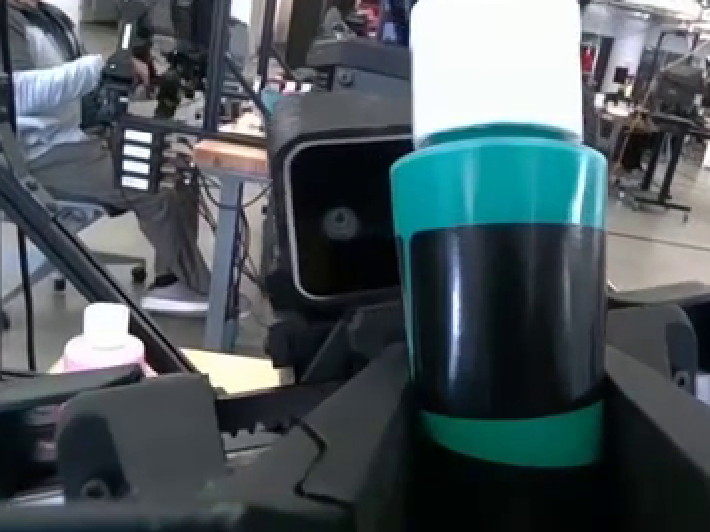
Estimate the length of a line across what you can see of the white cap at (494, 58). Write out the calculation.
Physical span ~ 2.4 cm
Opposite edges: (411, 61), (578, 55)
Apparent span = sqrt((578 - 411)**2 + (61 - 55)**2) = 167 px
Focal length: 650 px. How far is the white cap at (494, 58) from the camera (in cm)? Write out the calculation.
Depth = focal length * physical span / apparent span = 650 * 2.4 / 167 = 9.3 cm
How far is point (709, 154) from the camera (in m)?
5.727
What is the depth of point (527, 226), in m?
0.085
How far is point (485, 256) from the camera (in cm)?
8.6
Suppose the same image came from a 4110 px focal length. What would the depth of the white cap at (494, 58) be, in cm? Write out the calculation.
Depth = focal length * physical span / apparent span = 4110 * 2.4 / 167 = 59.1 cm
